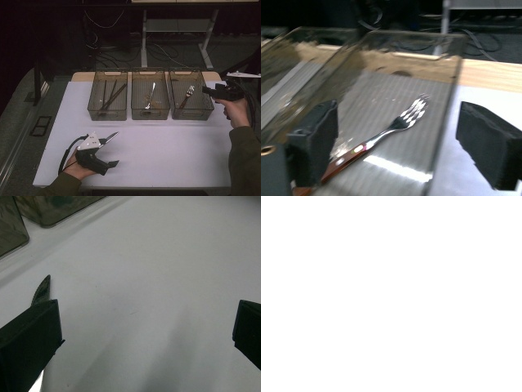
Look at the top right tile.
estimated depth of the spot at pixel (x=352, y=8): 1241 mm.
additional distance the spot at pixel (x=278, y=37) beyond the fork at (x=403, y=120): 88 mm.
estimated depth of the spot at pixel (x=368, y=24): 1507 mm.
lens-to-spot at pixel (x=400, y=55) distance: 310 mm.
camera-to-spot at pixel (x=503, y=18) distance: 1530 mm.
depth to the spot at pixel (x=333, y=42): 347 mm.
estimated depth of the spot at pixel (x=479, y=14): 1574 mm.
